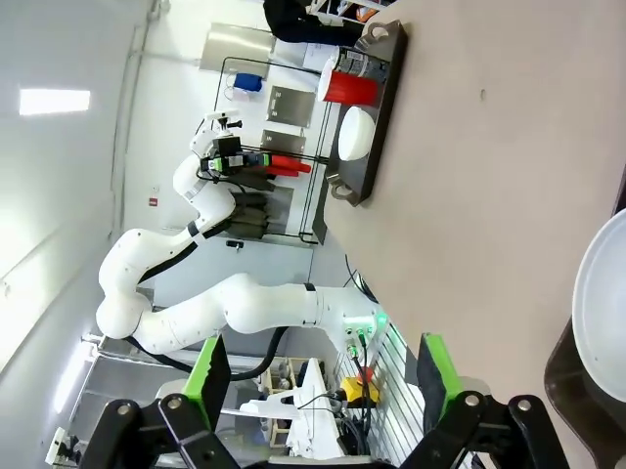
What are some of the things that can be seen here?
There is a robot arm, a table, a tray with a cup and a bowl on it, another round dish, and black gripper fingers with green pads.
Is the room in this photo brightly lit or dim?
The room is brightly lit, with glowing lights visible on the ceiling.
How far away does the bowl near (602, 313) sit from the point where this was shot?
0.18 metres
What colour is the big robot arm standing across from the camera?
White
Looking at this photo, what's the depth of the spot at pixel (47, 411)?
2.46 metres
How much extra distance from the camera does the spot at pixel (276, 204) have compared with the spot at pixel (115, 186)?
0.82 metres
